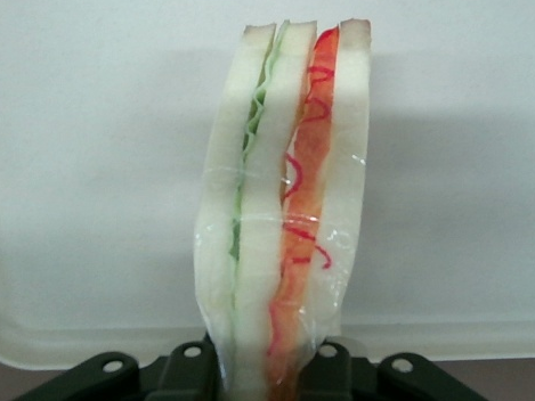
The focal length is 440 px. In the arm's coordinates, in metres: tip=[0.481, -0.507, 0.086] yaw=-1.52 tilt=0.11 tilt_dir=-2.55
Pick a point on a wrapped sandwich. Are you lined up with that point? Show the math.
Wrapped sandwich: pixel (286, 205)
Where the gripper would land: (273, 317)
Error right in the picture: about 0.006 m
Error up in the picture: about 0.053 m
Picture right, in the arm's axes = (cos(yaw), sin(yaw)) = (cos(-1.52), sin(-1.52)) = (0.051, -0.999)
Picture up, in the arm's axes = (-sin(yaw), cos(yaw)) = (0.999, 0.051)
Move = error right * picture right + error up * picture up = 0.006 * (0.051, -0.999) + 0.053 * (0.999, 0.051) = (0.053, -0.003) m
Goal = tip + move = (0.481, -0.507) + (0.053, -0.003) = (0.534, -0.510) m
Distance to move = sqrt(0.053^2 + (-0.003)^2) = 0.053 m
Lined up (within 0.02 m)? 0.053 >= 0.02, so no
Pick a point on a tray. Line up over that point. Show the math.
Tray: pixel (509, 124)
Where the gripper would land: (273, 317)
Error right in the picture: about 0.124 m
Error up in the picture: about 0.058 m
Picture right, in the arm's axes = (cos(yaw), sin(yaw)) = (cos(-1.52), sin(-1.52)) = (0.051, -0.999)
Picture up, in the arm's axes = (-sin(yaw), cos(yaw)) = (0.999, 0.051)
Move = error right * picture right + error up * picture up = 0.124 * (0.051, -0.999) + 0.058 * (0.999, 0.051) = (0.064, -0.121) m
Goal = tip + move = (0.481, -0.507) + (0.064, -0.121) = (0.545, -0.628) m
Distance to move = sqrt(0.064^2 + (-0.121)^2) = 0.137 m
Already lined up (within 0.02 m)? 0.137 >= 0.02, so no
